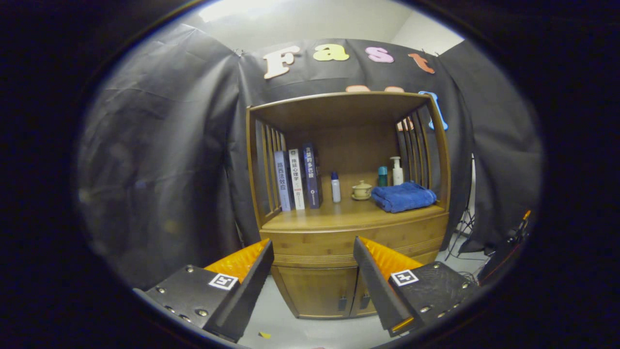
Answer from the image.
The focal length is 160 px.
### What's the range from the camera to the surface at (251, 133)? Measure in cm. Tell me briefly.
40.4 centimetres from the camera.

### Which is farther out, the surface at (333, 158) or the closed drawer at (317, 244)? Tell me briefly.
The more distant is the surface at (333, 158).

### what depth is the surface at (269, 84) at
Measure in cm. Tell me briefly.
It's roughly 74.1 centimetres from the lens.

### Quick one: depth of the surface at (193, 165)? Measure in cm. Tell me briefly.
Approximately 52.7 centimetres.

### If I'm looking through this camera, how far away is the surface at (240, 111)? Measure in cm. Tell me briefly.
The surface at (240, 111) sits about 76.3 centimetres away.

### camera to the surface at (239, 276) distance pls
Measure in cm. Tell me briefly.
Looks like 7.5 centimetres.

